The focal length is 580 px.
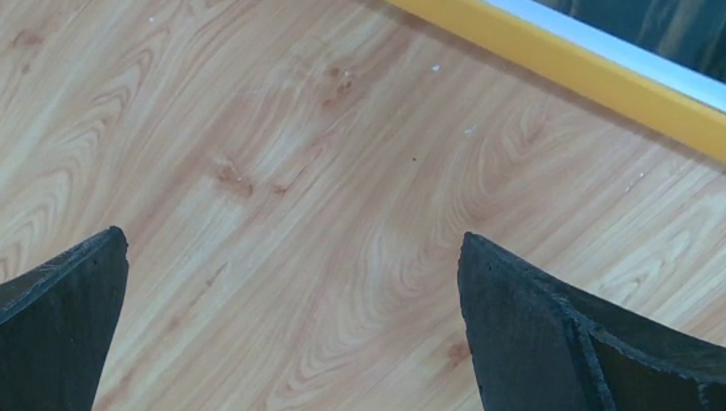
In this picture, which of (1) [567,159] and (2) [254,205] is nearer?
(1) [567,159]

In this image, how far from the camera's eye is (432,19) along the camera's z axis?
32.4 cm

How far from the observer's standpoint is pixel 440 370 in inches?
13.59

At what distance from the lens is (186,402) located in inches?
14.69

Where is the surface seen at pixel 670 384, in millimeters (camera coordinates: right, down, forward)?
(35, 21, 72)

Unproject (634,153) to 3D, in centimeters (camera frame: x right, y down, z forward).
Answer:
(14.1, -2.8, 31.9)

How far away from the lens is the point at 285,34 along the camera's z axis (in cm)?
34.3

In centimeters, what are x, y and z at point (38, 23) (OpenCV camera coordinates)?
(-22.5, -12.6, 37.0)

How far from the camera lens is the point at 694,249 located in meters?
0.319

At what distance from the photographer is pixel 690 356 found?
0.082 meters

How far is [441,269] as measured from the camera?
340 mm

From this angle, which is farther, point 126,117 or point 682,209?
point 126,117

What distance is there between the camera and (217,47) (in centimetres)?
35.1

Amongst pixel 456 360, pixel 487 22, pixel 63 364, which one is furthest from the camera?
pixel 456 360

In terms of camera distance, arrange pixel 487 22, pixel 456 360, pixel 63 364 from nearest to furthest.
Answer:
pixel 63 364, pixel 487 22, pixel 456 360

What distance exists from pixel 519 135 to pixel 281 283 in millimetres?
163

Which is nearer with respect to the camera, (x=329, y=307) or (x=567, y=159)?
(x=567, y=159)

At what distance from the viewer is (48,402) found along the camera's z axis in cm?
9.8

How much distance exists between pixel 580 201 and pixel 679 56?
0.085 metres

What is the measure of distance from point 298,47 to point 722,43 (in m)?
0.218

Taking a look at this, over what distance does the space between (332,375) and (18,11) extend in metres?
0.325

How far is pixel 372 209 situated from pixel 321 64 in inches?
3.59

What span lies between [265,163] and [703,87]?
23.4cm
